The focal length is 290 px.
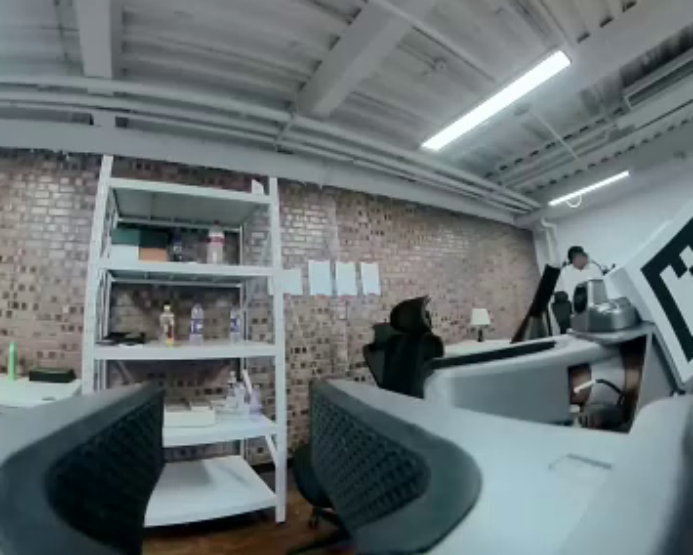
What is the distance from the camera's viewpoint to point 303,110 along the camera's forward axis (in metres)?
2.250

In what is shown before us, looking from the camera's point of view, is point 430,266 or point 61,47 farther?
point 430,266

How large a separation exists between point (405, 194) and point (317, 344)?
2.164 m

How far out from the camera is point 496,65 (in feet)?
7.637

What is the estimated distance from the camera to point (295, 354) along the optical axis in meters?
2.367

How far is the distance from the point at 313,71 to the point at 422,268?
2.420 m

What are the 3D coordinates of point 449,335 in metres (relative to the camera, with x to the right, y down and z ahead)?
(1.270, 0.700, 3.744)

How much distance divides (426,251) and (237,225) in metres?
2.395

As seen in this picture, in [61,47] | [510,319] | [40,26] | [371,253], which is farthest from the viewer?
[510,319]

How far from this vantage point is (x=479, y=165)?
14.399 ft

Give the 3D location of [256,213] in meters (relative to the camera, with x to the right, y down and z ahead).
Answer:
(-0.725, -0.527, 2.326)

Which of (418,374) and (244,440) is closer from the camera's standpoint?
(418,374)

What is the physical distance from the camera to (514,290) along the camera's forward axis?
5229 mm

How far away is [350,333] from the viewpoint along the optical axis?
2757 millimetres

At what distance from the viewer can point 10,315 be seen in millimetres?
1068

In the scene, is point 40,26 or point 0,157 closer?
point 40,26

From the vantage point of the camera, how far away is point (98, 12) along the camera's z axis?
76.6cm

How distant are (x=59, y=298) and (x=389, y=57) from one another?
3050 millimetres

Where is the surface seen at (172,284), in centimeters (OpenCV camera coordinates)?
(-117.3, 7.0, 178.6)

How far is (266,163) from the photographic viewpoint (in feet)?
8.081

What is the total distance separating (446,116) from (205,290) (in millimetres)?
2997

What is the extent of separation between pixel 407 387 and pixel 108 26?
2.423m

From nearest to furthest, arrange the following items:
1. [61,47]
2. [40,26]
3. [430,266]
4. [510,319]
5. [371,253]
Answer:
1. [40,26]
2. [61,47]
3. [371,253]
4. [430,266]
5. [510,319]
